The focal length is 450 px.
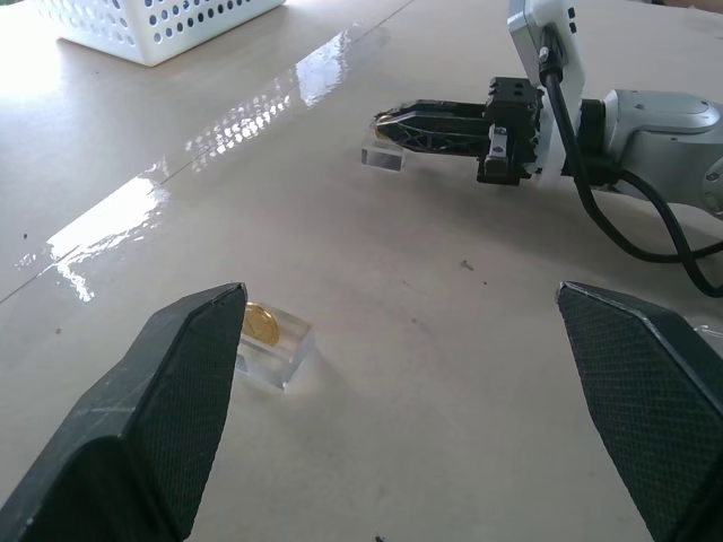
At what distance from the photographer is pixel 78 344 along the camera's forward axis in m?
0.205

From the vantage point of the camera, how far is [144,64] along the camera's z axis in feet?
1.338

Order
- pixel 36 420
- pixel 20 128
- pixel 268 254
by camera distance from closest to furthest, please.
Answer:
pixel 36 420 < pixel 268 254 < pixel 20 128

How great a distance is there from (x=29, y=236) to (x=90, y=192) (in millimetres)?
46

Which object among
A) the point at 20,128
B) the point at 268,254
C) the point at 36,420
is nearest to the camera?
the point at 36,420

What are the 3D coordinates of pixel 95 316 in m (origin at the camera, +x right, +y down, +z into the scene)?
(-0.130, 0.021, 0.216)

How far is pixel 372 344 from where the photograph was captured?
208 millimetres

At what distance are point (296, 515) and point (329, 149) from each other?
0.767 ft

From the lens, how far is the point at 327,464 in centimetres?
17.0

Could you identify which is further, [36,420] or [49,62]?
[49,62]

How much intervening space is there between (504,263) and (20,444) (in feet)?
0.774

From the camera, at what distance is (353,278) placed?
0.777ft

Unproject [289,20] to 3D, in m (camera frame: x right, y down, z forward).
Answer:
(-0.079, -0.279, 0.489)

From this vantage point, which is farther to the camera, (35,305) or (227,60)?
(227,60)

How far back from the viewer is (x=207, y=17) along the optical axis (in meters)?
0.441

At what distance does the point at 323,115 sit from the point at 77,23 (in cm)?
27.6

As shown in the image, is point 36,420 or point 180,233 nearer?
point 36,420

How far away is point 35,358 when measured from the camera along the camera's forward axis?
0.657 feet

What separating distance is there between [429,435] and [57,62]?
0.484 metres

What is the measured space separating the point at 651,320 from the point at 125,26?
459 millimetres

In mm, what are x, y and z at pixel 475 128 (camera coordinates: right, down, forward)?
(68, -88, 269)

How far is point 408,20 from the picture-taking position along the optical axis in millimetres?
487

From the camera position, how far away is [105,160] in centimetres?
30.9
